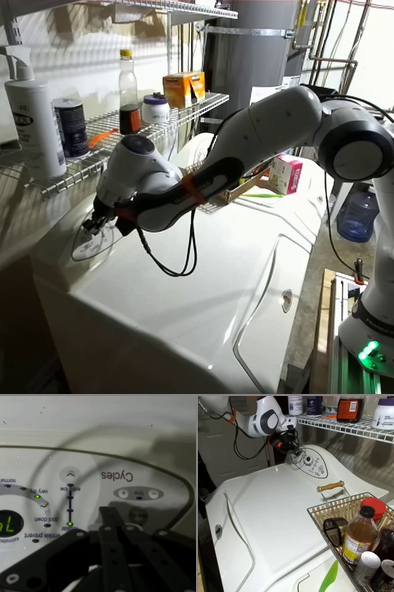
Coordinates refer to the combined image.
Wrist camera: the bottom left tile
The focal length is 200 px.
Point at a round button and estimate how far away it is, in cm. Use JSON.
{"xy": [138, 516], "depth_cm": 18.8}
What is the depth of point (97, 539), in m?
0.124
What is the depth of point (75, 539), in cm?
11.3
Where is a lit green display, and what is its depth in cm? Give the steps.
Location: (4, 523)
Edges: (4, 510), (4, 537)
Size in pixels = 537 - 510 = 27 px
Real size ≈ 2.5 cm
Distance = focal length * real size / size in pixels = 200 * 2.5 / 27 = 18.5 cm
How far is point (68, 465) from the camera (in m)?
0.199
